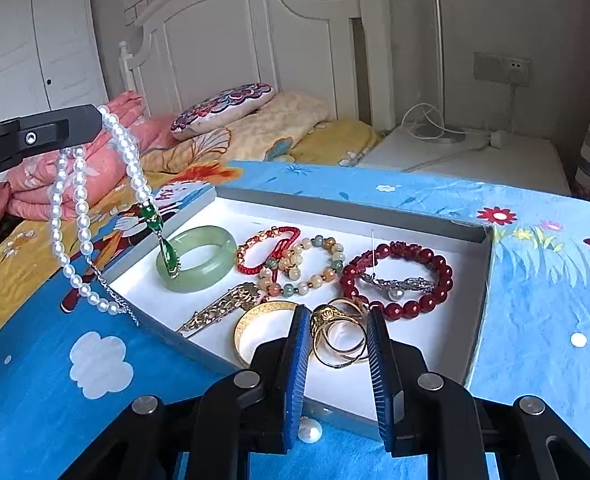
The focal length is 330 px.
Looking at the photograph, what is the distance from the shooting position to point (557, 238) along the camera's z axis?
237mm

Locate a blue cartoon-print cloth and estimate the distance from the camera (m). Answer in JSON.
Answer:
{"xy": [578, 311], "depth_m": 0.173}

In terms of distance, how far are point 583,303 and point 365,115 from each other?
1.009 metres

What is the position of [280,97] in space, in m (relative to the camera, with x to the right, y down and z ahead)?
(-0.059, -0.485, 1.070)

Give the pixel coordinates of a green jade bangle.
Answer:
[196,257]

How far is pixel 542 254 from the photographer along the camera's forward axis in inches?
8.95

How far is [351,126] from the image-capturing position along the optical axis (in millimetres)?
1004

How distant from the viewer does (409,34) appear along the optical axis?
84.6 cm

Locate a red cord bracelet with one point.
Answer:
(266,247)

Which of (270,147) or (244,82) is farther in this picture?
(244,82)

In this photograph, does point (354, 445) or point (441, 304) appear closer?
point (354, 445)

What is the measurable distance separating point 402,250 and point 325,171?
0.203 m

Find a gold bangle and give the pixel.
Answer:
[253, 327]

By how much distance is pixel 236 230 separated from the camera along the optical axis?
0.338m

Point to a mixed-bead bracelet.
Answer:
(302, 273)

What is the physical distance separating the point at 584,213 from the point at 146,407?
0.396 m

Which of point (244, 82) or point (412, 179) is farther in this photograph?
point (244, 82)

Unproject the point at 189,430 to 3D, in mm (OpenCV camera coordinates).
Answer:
(-27, 46, 69)

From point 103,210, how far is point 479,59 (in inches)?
48.04

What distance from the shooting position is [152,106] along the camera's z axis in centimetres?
165.3

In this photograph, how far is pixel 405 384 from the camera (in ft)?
0.253

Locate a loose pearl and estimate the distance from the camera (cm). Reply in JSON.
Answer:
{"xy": [308, 431], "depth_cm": 15.4}

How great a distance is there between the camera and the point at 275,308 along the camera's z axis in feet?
0.785
